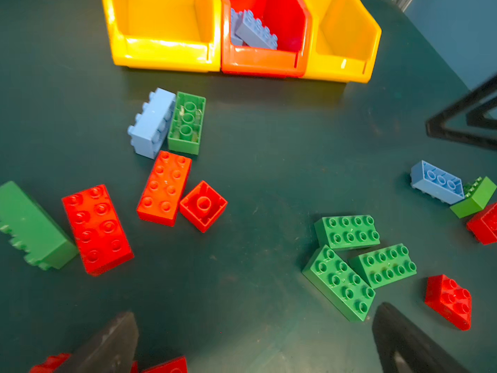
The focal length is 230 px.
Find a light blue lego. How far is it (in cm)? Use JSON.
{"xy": [149, 131], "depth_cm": 22.4}
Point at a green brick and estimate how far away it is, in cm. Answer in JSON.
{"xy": [23, 219], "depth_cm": 16.9}
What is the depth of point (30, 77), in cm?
25.0
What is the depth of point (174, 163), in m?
0.23
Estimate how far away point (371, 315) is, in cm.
23.7
